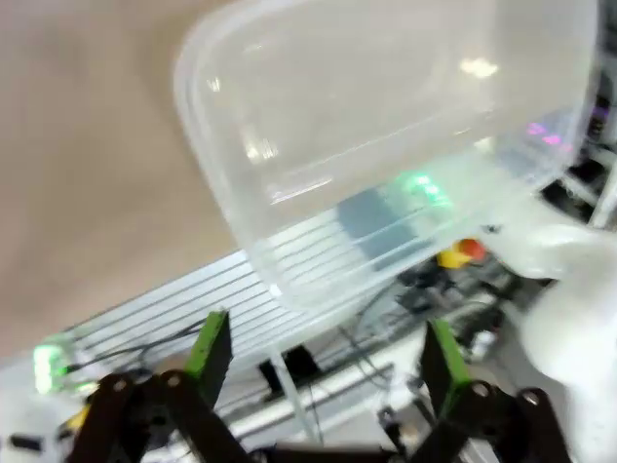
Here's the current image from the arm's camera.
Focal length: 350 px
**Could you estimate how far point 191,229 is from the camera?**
The camera sees point 191,229 at a depth of 28.5 cm.

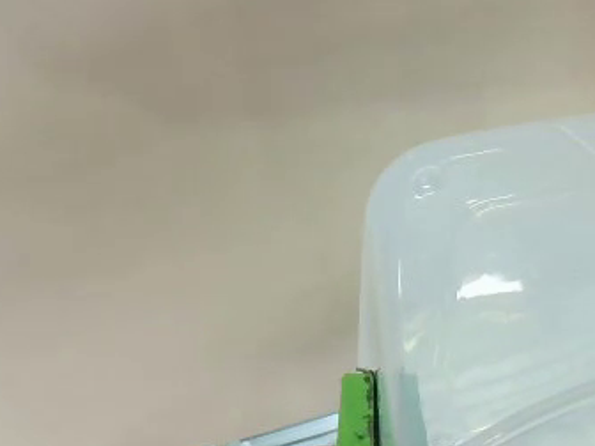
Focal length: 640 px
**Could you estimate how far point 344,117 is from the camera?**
The camera sees point 344,117 at a depth of 33.2 cm.

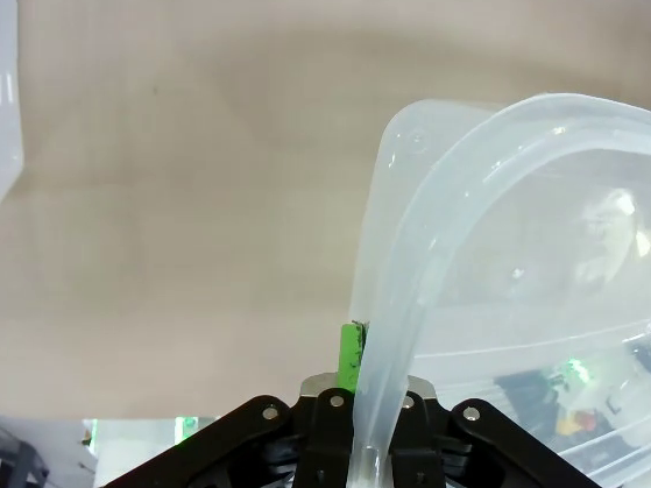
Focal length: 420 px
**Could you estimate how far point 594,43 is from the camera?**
The camera sees point 594,43 at a depth of 28.4 cm.

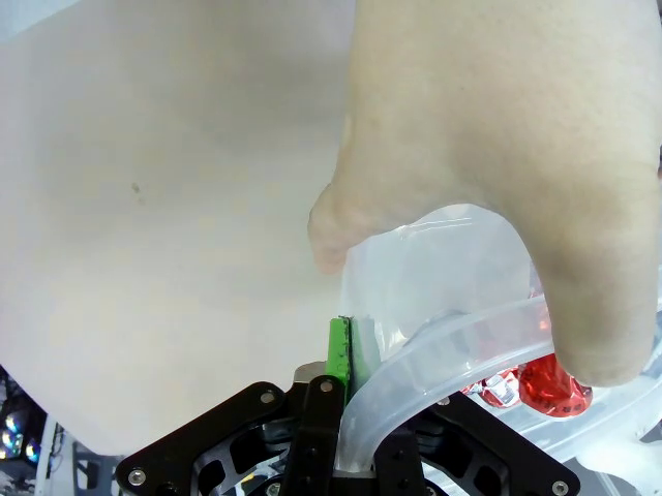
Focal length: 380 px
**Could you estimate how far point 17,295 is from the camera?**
The camera sees point 17,295 at a depth of 31.1 cm.

